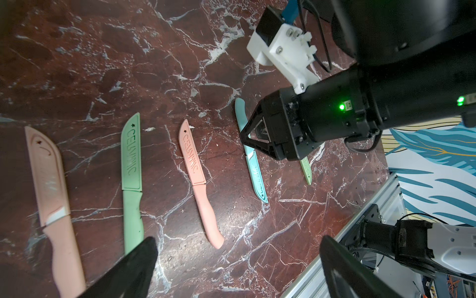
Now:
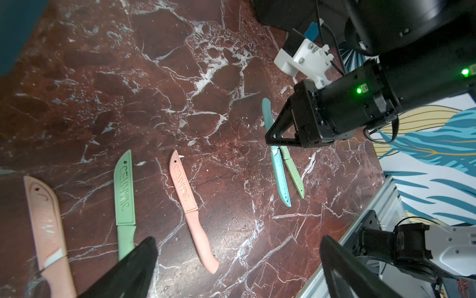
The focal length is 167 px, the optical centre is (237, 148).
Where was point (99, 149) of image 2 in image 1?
[106, 108]
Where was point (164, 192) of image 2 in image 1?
[172, 162]
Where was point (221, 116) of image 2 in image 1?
[234, 90]
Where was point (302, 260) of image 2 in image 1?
[304, 245]
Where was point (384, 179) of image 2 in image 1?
[389, 175]
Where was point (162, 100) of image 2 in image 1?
[173, 65]
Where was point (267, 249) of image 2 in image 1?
[271, 231]
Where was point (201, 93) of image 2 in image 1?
[215, 63]
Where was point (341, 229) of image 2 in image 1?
[344, 219]
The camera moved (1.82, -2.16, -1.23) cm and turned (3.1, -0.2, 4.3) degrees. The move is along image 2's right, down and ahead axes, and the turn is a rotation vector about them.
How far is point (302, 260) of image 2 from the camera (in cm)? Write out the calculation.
In image 1: (304, 245)
Lens distortion: small, but non-square pixels can throw off triangulation
Depth ≈ 33.0 cm
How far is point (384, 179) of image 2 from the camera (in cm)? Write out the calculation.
In image 1: (389, 175)
Lens distortion: small
With the camera's turn undone = (389, 175) rotated by (-3.1, 0.2, -4.3) degrees = (393, 173)
Shift in x = 393 − 384 = 9 px, too small to triangulate
Depth ≈ 59.2 cm
